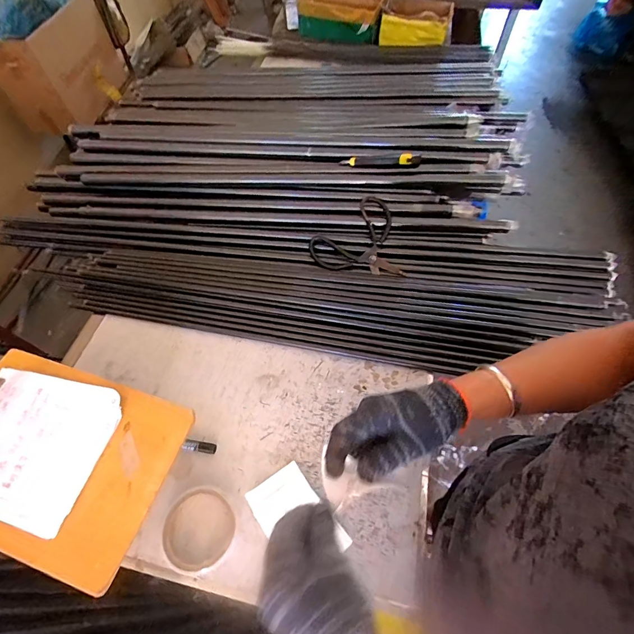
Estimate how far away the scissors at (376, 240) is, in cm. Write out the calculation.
Opposite edges: (308, 243), (405, 275)
True size across the view ≈ 19.4 cm
Apparent size = sqrt((405 - 308)^2 + (275 - 243)^2) = 102 px
Focal length ≈ 360 px
Depth = focal length * true size / apparent size = 360 * 19.4 / 102 = 68.5 cm
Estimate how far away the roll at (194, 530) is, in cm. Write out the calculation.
Opposite edges: (198, 489), (198, 572)
True size across the view ≈ 10.6 cm
Apparent size = 572 - 489 = 83 px
Depth = focal length * true size / apparent size = 360 * 10.6 / 83 = 46.0 cm
